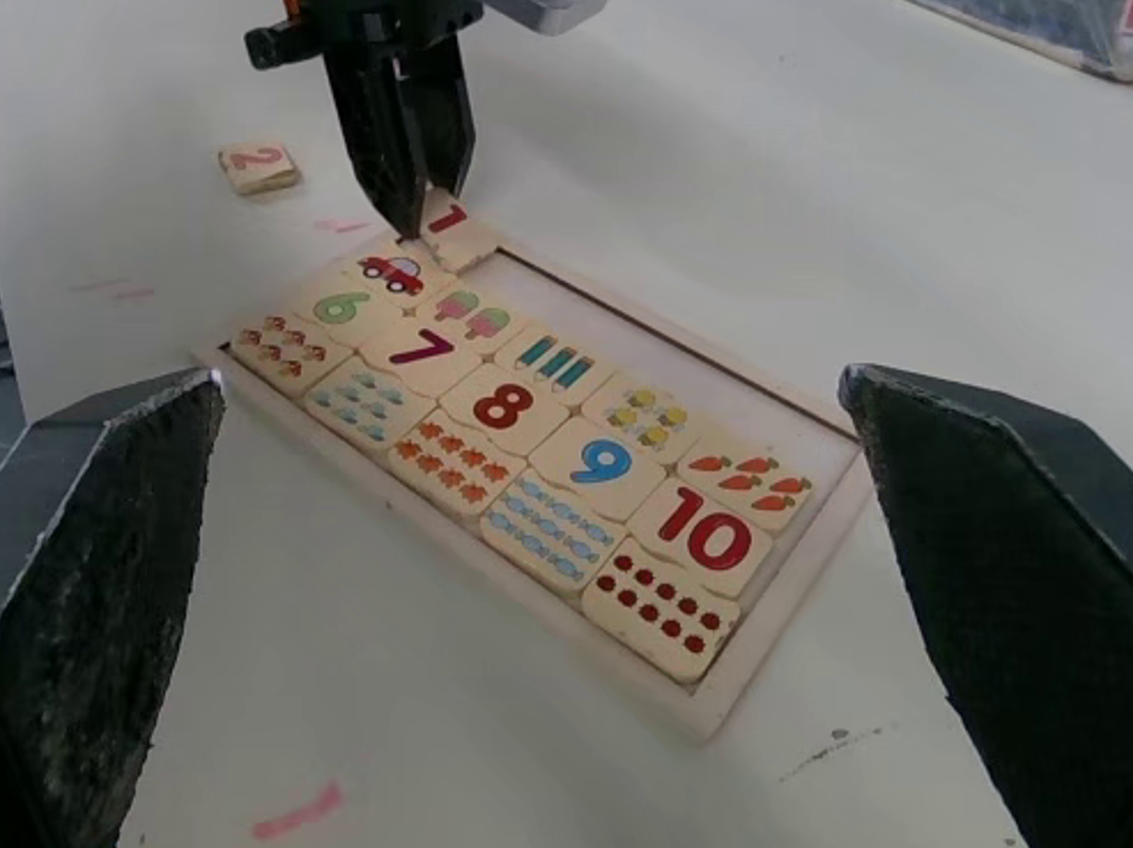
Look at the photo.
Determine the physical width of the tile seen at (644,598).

About 3.6 cm.

